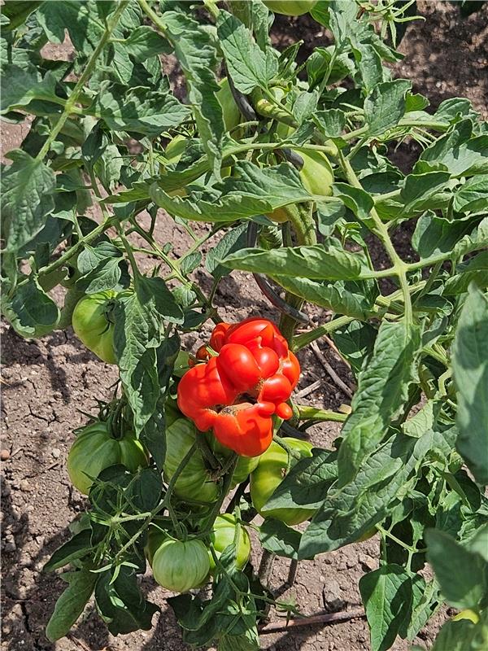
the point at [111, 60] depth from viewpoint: 80 centimeters
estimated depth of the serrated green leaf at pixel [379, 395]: 71 centimeters
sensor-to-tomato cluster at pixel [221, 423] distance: 88 centimeters
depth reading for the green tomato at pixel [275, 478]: 96 centimeters
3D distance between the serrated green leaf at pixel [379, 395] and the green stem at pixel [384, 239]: 11 centimeters
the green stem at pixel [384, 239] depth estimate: 76 centimeters
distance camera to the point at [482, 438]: 63 centimeters
